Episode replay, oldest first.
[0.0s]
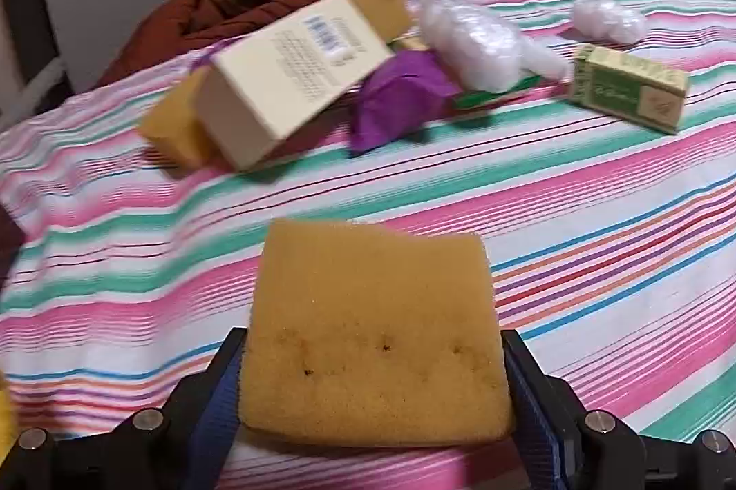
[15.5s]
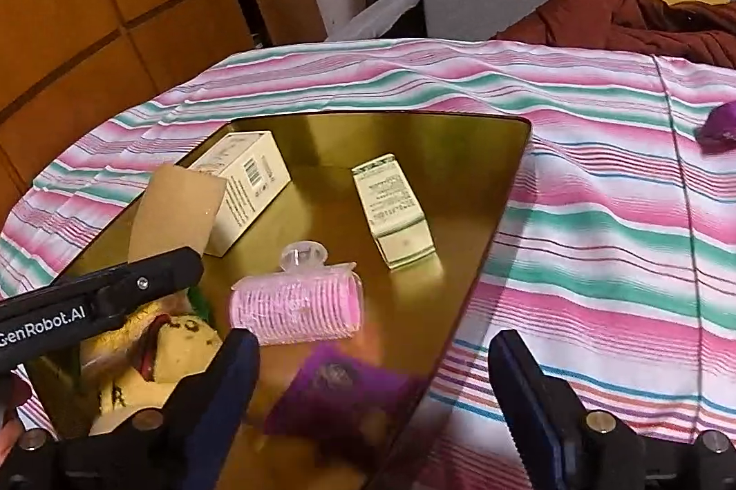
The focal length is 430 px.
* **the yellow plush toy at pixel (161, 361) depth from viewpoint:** 16 centimetres.
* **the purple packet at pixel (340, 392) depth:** 19 centimetres.
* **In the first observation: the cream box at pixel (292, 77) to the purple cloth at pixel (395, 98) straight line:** 5 centimetres.
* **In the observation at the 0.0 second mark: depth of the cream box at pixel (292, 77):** 19 centimetres.
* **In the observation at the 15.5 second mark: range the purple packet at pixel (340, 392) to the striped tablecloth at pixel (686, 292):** 18 centimetres.
